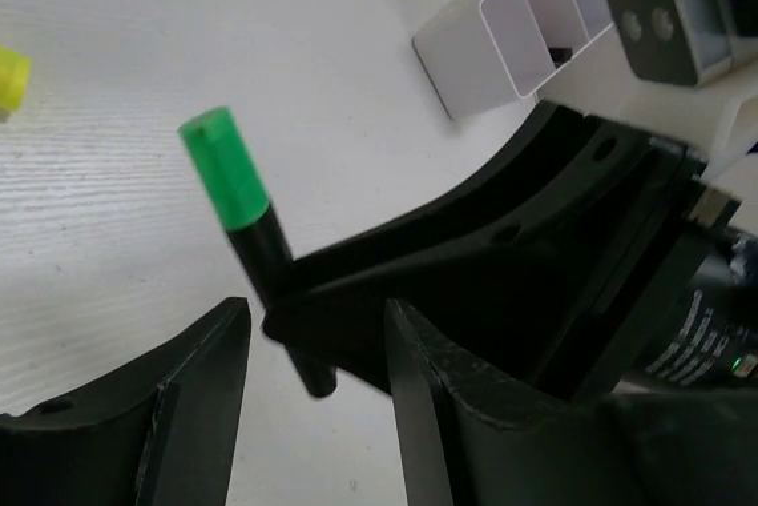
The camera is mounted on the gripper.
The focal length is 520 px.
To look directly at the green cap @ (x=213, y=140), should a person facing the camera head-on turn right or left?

Right

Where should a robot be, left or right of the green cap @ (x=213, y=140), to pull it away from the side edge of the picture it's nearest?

Right

